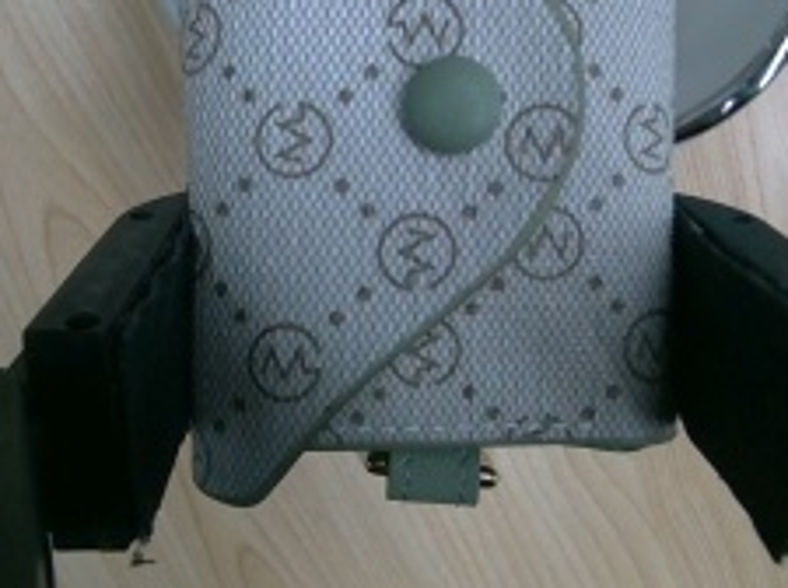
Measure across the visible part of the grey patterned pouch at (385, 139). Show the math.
Real size ~ 5.2 cm
Endpoints: (190, 139), (670, 139)
Apparent size = 670 - 190 = 480 px
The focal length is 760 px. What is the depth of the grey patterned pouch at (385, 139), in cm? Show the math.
Depth = focal length * real size / apparent size = 760 * 5.2 / 480 = 8.2 cm
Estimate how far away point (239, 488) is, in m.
0.084
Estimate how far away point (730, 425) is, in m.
0.077
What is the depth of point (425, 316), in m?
0.080
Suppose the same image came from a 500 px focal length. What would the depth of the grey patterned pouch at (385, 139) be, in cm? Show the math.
Depth = focal length * real size / apparent size = 500 * 5.2 / 480 = 5.4 cm
